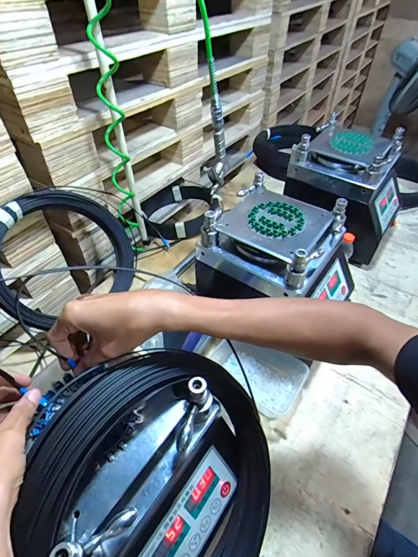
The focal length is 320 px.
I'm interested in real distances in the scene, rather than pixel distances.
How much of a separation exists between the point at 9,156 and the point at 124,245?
0.293 metres

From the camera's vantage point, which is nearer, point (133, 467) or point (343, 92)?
point (133, 467)

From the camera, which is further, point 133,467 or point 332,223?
point 332,223

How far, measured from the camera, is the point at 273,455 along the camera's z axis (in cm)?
56.3

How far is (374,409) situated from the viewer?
621 mm

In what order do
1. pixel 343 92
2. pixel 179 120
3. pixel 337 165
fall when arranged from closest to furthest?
pixel 337 165, pixel 179 120, pixel 343 92

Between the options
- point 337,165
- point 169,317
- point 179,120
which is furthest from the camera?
point 179,120

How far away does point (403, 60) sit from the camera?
1.527 m

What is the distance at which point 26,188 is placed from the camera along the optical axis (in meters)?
0.694

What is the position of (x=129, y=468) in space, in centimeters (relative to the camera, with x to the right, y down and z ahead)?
(-7.8, 18.8, 31.5)

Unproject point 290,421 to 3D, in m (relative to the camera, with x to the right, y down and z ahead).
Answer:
(0.154, 0.270, 0.602)

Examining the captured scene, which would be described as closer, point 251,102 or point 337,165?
point 337,165

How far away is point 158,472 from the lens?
34.4cm

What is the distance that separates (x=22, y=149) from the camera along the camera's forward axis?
722mm

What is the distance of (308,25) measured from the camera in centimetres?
144.0

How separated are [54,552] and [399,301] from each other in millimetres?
830

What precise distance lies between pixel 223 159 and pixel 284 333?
1.429ft

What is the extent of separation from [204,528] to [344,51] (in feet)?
7.661

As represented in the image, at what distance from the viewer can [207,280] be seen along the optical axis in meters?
0.662

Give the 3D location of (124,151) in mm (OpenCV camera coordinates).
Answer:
(-201, -303, 758)

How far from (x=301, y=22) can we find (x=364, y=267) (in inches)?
52.08

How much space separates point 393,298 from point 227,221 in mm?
511

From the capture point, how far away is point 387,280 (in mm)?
847
